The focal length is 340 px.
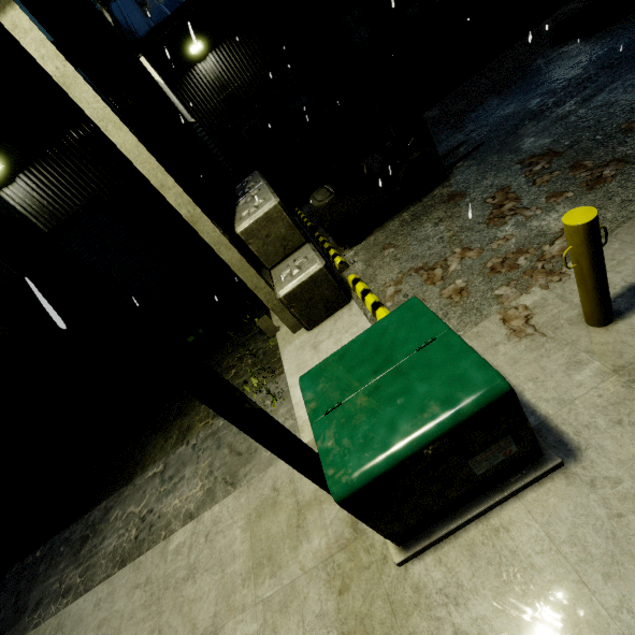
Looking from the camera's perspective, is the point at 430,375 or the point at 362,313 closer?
the point at 430,375

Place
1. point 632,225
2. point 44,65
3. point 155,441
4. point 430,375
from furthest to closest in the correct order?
point 155,441, point 44,65, point 632,225, point 430,375

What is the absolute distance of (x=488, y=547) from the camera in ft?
8.29

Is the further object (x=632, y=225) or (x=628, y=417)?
(x=632, y=225)

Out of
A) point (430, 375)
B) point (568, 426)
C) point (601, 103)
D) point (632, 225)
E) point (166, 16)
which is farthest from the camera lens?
point (166, 16)

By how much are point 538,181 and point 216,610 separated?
685 cm

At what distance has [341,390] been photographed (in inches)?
113

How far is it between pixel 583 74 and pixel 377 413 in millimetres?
8314

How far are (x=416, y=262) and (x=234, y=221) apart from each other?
3.38 metres

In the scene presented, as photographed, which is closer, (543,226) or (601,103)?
(543,226)

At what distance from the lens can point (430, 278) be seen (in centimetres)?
512

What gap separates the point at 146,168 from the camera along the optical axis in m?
4.58

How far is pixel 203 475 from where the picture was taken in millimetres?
5752

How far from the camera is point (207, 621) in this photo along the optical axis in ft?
11.1

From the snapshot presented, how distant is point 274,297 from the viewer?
5945 mm

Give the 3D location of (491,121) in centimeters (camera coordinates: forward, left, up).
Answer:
(748, -385, 432)

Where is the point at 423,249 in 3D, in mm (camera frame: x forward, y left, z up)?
(5711, -1781, 1134)

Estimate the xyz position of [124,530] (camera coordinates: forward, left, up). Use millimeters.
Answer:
(5974, 3299, -3629)

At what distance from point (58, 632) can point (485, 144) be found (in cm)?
1036

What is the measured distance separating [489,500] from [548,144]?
5887 mm

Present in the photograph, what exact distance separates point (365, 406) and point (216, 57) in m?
16.1

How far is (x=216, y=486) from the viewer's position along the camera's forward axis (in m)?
5.37

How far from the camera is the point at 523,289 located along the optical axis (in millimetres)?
4034
